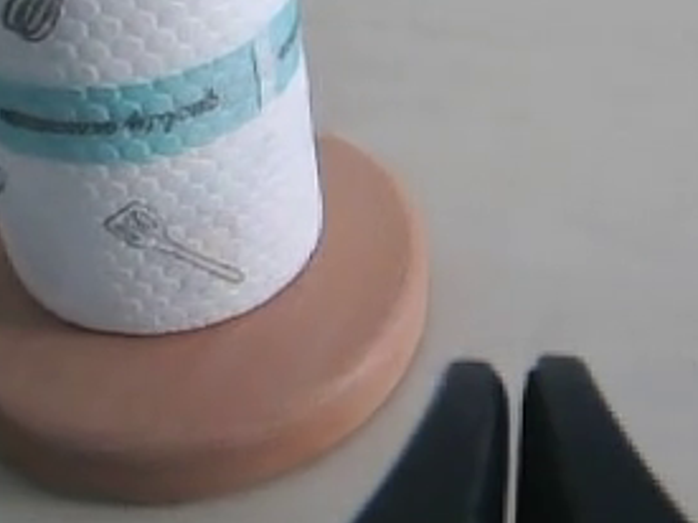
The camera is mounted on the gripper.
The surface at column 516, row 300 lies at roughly 36 cm from the camera.
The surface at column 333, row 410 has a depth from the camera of 31 cm.
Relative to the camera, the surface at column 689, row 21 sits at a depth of 46 cm.
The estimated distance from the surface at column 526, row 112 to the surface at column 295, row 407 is 16 cm.
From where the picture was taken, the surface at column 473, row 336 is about 35 cm away.
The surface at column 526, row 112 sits 42 cm from the camera.
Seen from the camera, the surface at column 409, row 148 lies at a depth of 41 cm.
